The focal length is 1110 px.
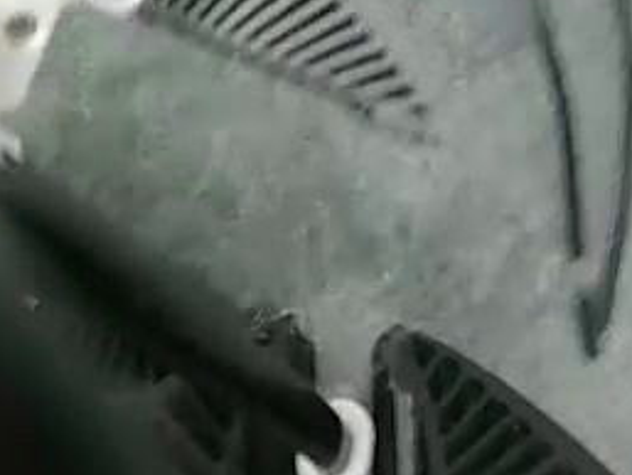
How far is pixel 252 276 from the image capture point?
331 millimetres

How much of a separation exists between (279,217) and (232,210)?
1.4 cm

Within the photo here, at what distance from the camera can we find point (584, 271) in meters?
0.359

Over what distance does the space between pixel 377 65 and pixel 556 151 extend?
8.12 inches

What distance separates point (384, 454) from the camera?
12.6 centimetres

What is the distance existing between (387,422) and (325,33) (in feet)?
0.207

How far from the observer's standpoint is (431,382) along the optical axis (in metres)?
0.121

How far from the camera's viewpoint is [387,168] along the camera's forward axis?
346 mm

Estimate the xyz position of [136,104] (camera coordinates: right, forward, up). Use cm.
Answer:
(-5.2, 32.8, 3.9)

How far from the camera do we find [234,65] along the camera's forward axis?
33.7 cm

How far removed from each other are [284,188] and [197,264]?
0.034 metres

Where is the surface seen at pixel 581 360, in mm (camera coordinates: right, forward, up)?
(86, 355, -40)

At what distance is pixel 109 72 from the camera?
1.074 feet

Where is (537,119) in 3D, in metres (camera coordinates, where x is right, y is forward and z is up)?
(0.073, 0.361, 0.039)

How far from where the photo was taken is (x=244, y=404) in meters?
0.113

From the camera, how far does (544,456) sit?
105 millimetres

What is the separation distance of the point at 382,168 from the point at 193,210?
6.0 cm
